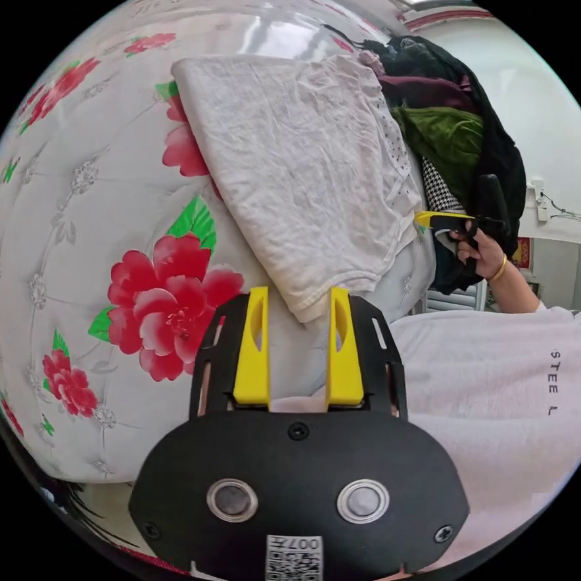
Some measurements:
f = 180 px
depth diff the spot at pixel x=358, y=154 - the spot at pixel x=200, y=169 (cm) = 8.3
the spot at pixel x=291, y=127 camera distance (cm) = 16.9
distance between the spot at pixel x=291, y=127 and the spot at pixel x=292, y=277 (cm) = 18.2
